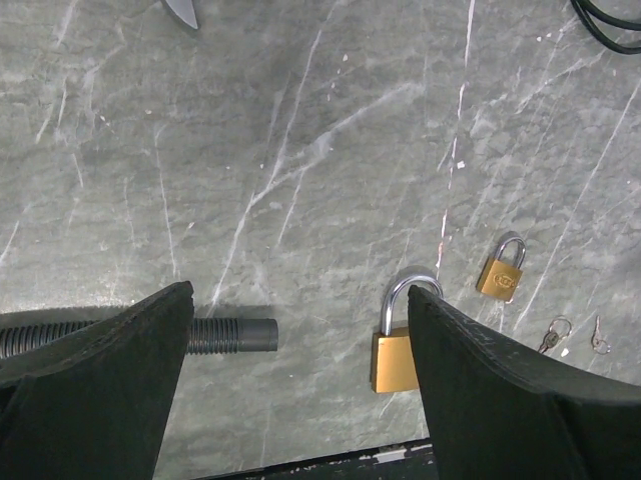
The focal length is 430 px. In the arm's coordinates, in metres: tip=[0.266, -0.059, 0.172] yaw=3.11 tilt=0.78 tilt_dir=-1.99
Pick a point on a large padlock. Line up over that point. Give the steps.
Large padlock: pixel (395, 350)
Going straight down, the gripper lands at: (225, 227)
Error right in the picture ≈ 0.132 m
Error up in the picture ≈ -0.104 m
Picture right, in the arm's axes = (cos(yaw), sin(yaw)) = (cos(3.11), sin(3.11)) = (-1.000, 0.032)
Picture up, in the arm's axes = (-sin(yaw), cos(yaw)) = (-0.032, -1.000)
Move = error right * picture right + error up * picture up = 0.132 * (-1.000, 0.032) + (-0.104) * (-0.032, -1.000) = (-0.129, 0.108) m
Target = tip + move = (0.266, -0.059) + (-0.129, 0.108) = (0.137, 0.049) m
Distance to move = sqrt((-0.129)^2 + 0.108^2) = 0.168 m
Lined up already (within 0.02 m)? 0.168 >= 0.02, so no
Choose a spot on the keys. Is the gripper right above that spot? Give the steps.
Keys: pixel (555, 335)
Going straight down, the gripper lands at: (225, 227)
Error right in the picture ≈ 0.325 m
Error up in the picture ≈ -0.122 m
Picture right, in the arm's axes = (cos(yaw), sin(yaw)) = (cos(3.11), sin(3.11)) = (-1.000, 0.032)
Picture up, in the arm's axes = (-sin(yaw), cos(yaw)) = (-0.032, -1.000)
Move = error right * picture right + error up * picture up = 0.325 * (-1.000, 0.032) + (-0.122) * (-0.032, -1.000) = (-0.321, 0.132) m
Target = tip + move = (0.266, -0.059) + (-0.321, 0.132) = (-0.055, 0.073) m
Distance to move = sqrt((-0.321)^2 + 0.132^2) = 0.347 m
Lined up (within 0.02 m)? 0.347 >= 0.02, so no
